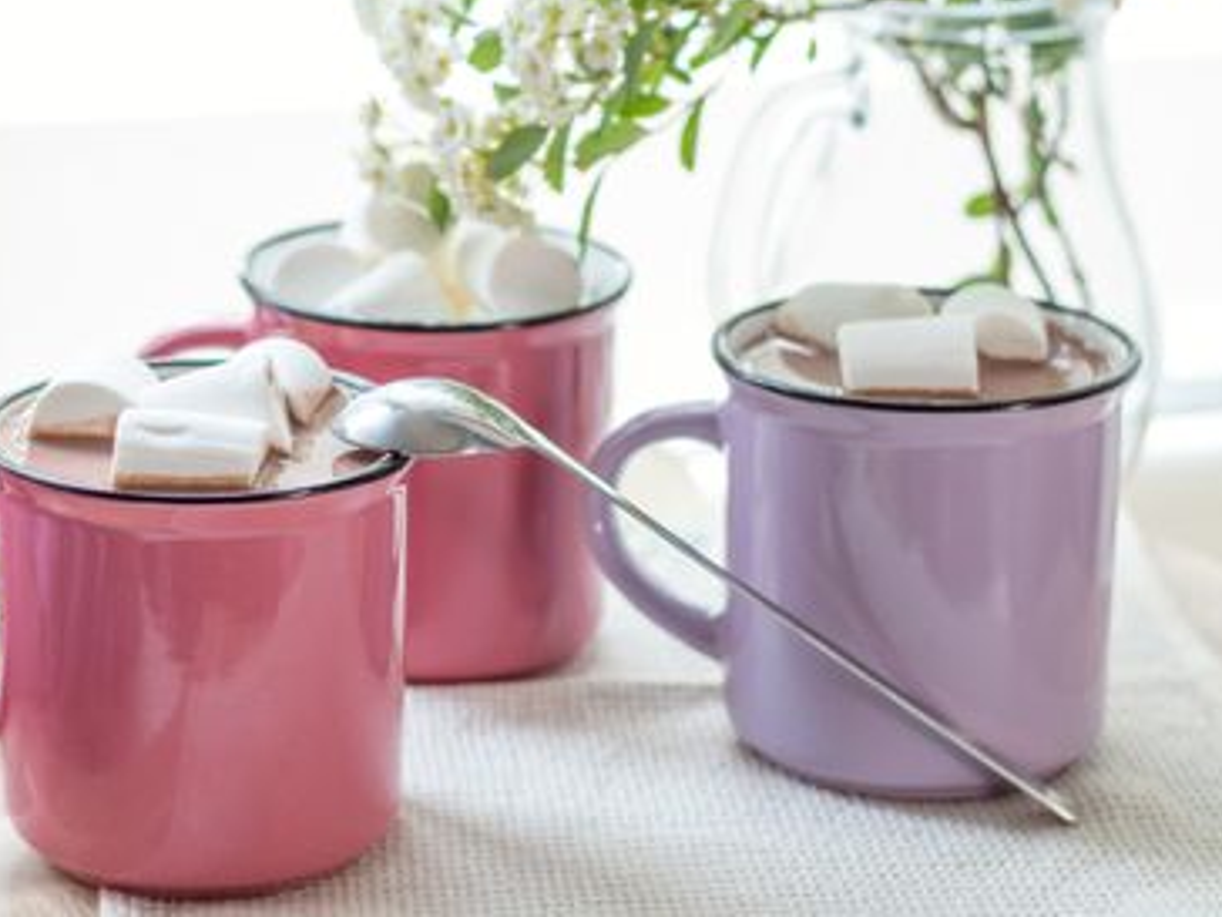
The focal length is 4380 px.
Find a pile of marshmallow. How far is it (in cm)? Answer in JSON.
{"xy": [424, 270], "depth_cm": 99.9}
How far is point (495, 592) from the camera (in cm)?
100.7
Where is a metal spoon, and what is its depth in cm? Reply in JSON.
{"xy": [501, 428], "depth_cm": 92.1}
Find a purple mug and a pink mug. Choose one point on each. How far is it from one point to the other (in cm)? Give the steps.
Purple mug: pixel (901, 569), depth ≈ 93.0 cm
Pink mug: pixel (172, 670), depth ≈ 88.6 cm
Offset across the image ≈ 15.3 cm
Depth offset = 93.0 - 88.6 = 4.4 cm
Total distance = sqrt(offset across the image^2 + depth offset^2) = sqrt(15.3^2 + 4.4^2) = 15.9 cm
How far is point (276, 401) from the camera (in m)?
0.911
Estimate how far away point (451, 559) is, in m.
0.998
